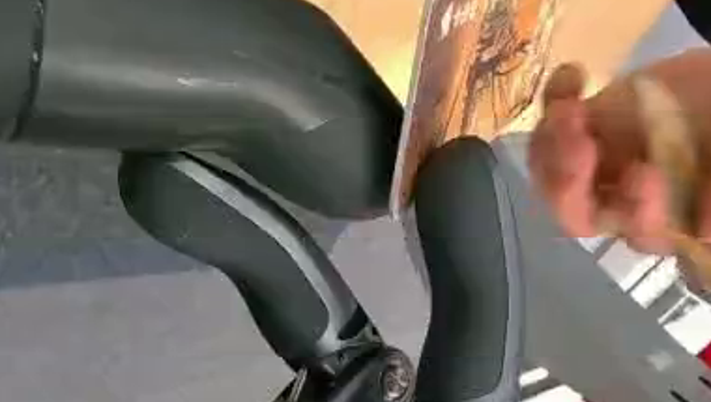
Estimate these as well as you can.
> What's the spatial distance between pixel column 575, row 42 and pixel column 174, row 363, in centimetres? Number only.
193.5
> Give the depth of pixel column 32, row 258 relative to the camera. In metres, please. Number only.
1.661
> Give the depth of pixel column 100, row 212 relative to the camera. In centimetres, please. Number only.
166.7
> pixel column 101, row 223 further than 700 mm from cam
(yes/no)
Yes
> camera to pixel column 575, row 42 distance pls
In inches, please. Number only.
21.2
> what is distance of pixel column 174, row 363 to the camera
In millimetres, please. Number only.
2274
